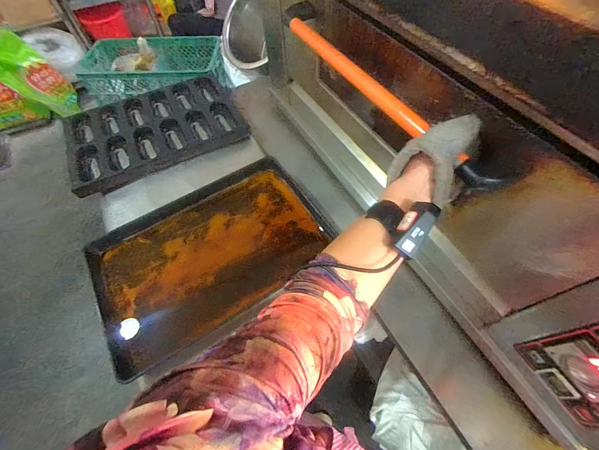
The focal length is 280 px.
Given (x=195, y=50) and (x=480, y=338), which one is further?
(x=195, y=50)

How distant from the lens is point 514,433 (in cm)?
60.7

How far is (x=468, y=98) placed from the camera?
1.415 ft

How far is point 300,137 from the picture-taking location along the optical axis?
1.148 metres

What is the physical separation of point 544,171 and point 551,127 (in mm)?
69

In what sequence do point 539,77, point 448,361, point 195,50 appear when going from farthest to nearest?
point 195,50 > point 448,361 > point 539,77

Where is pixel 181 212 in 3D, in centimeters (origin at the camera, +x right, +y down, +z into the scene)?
(-36.4, -4.0, 87.4)

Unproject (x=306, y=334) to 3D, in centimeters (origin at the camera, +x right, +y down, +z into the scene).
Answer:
(0.7, 10.6, 27.5)

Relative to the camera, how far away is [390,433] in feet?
3.263

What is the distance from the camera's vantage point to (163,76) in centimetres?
139.8

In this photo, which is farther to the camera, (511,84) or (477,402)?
(477,402)

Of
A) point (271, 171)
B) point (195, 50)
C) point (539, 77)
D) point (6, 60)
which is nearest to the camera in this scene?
point (539, 77)

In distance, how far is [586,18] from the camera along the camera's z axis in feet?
0.883

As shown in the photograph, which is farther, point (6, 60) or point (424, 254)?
point (6, 60)

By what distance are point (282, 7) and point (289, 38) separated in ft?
0.264

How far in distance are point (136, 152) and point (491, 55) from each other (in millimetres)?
1069

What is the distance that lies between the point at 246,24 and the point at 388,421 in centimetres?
183.0

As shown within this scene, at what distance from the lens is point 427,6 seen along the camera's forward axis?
0.402 metres

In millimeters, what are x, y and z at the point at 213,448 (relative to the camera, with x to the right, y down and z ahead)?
(-53, 137, 175)

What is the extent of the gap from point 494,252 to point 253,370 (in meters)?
0.546

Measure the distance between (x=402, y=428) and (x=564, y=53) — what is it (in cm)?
113.6

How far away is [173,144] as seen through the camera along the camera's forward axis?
1037 mm

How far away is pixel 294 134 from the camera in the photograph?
3.797ft
